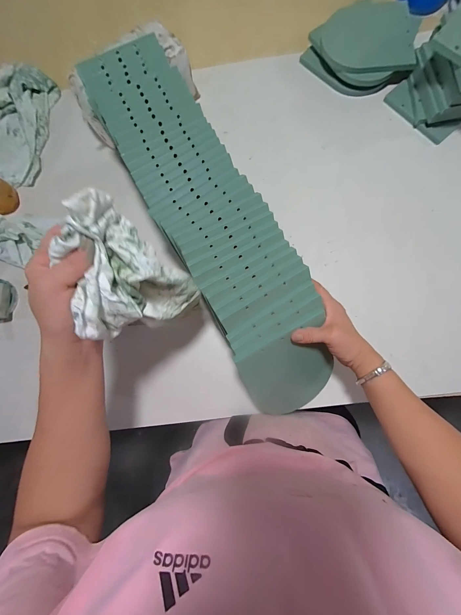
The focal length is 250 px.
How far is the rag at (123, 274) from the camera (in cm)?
26.6
